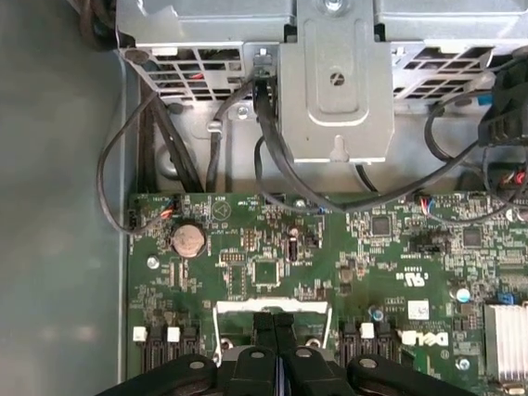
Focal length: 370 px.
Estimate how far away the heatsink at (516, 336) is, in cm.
22.0
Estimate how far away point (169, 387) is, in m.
0.10
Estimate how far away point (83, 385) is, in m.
0.18
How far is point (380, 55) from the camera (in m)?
0.16
